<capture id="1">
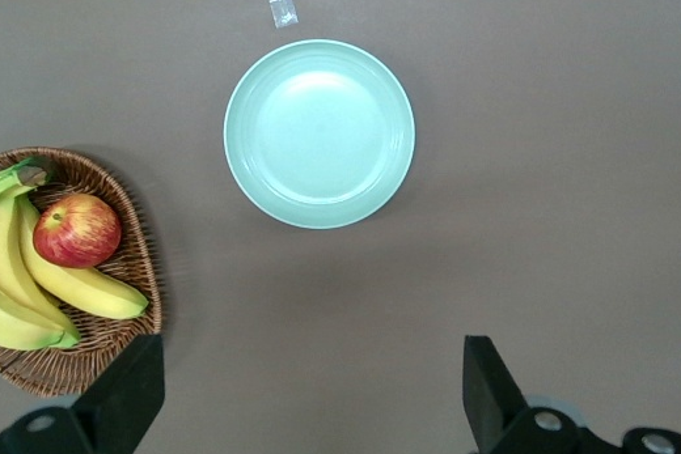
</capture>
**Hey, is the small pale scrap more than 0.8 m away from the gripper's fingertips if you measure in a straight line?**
No

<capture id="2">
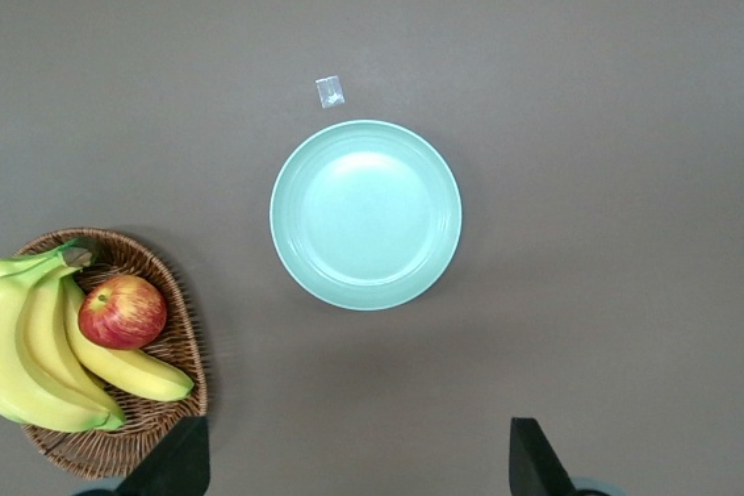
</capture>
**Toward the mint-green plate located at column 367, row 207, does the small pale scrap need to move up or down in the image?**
Down

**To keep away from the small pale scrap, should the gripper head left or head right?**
Right

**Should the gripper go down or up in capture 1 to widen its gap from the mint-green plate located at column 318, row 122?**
Down

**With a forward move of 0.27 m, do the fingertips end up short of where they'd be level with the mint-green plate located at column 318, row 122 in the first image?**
Yes

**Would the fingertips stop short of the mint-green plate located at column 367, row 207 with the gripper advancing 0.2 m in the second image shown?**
Yes

